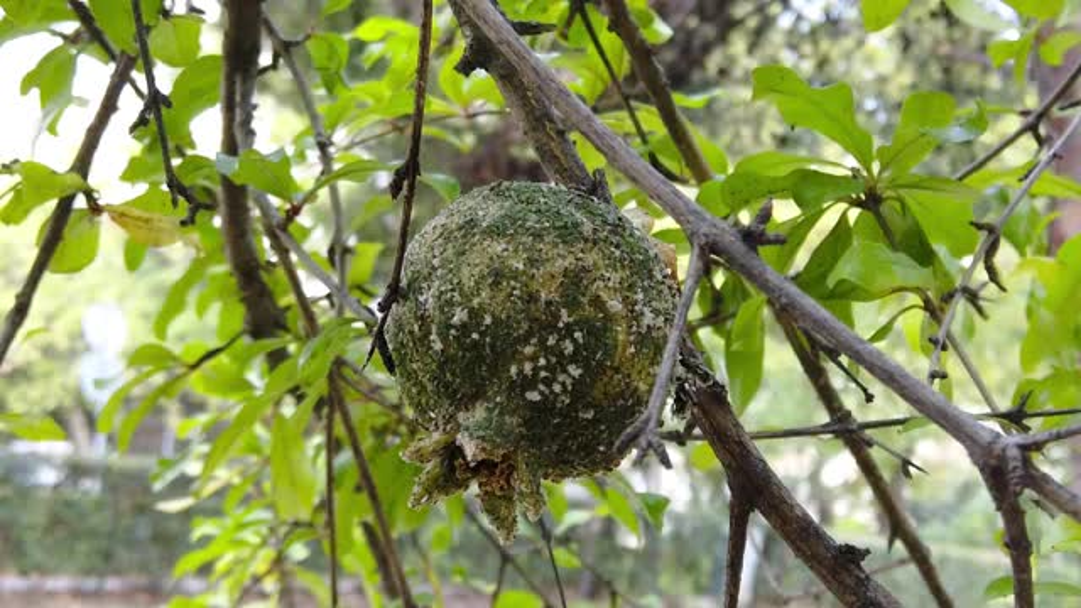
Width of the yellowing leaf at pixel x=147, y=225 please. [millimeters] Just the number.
12
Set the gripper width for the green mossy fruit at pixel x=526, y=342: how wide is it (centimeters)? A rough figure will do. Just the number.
6
